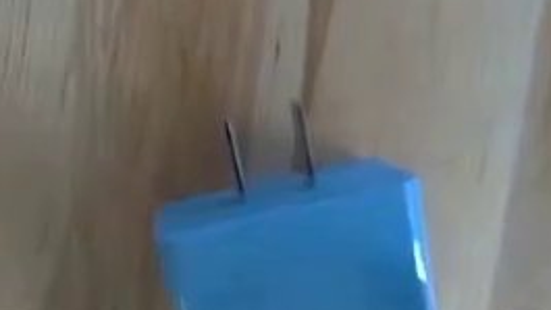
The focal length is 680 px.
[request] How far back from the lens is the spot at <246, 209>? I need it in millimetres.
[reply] 112 millimetres
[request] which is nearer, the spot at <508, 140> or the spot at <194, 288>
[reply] The spot at <194, 288>
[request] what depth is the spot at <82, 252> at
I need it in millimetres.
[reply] 130 millimetres
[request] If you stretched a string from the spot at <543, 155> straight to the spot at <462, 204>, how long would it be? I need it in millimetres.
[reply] 19 millimetres
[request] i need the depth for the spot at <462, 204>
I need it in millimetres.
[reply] 142 millimetres
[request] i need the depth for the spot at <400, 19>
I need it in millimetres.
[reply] 136 millimetres
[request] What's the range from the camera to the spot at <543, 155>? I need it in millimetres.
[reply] 144 millimetres
